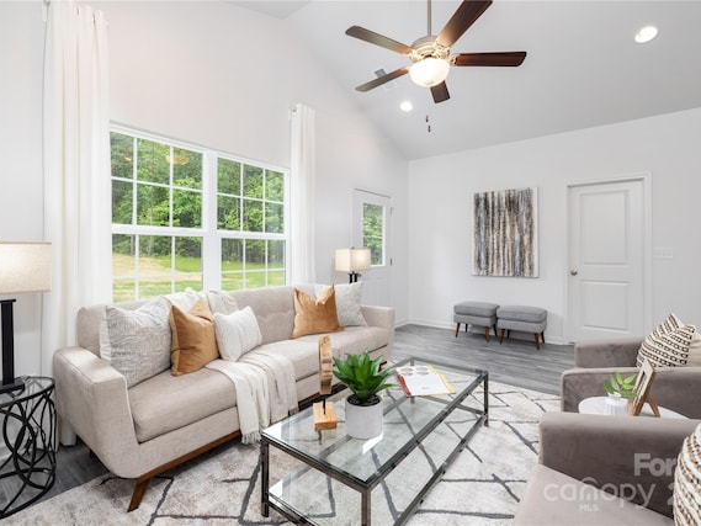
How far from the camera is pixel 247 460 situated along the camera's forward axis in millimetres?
1985

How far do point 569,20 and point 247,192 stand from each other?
11.1 ft

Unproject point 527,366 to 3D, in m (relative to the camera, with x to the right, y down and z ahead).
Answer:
(1.83, 1.06, 3.49)

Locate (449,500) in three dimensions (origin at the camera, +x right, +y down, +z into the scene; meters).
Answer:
(0.46, 1.10, 1.59)

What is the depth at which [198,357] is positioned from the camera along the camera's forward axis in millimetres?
2158

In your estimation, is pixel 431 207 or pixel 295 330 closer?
pixel 295 330

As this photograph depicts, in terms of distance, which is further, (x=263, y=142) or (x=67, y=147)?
(x=263, y=142)

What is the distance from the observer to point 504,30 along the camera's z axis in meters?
3.21

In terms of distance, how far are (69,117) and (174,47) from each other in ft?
3.65

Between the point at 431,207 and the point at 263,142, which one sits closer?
the point at 263,142

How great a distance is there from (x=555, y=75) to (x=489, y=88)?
661 millimetres

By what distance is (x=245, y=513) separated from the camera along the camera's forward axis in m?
1.57

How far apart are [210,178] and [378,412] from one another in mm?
2602

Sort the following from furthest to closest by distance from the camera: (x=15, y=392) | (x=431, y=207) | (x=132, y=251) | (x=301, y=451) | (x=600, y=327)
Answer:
(x=431, y=207) > (x=600, y=327) > (x=132, y=251) > (x=15, y=392) > (x=301, y=451)

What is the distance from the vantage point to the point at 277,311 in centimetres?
301

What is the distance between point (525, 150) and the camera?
15.0 ft

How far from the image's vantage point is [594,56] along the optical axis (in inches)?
128

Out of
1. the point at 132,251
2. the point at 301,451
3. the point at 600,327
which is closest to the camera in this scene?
the point at 301,451

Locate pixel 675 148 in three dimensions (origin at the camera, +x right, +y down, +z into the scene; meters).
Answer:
(3.56, -1.25, 3.62)

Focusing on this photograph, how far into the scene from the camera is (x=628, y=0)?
276 centimetres

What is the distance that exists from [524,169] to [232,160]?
370 cm

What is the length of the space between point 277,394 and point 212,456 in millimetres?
472

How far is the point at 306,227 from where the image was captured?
151 inches
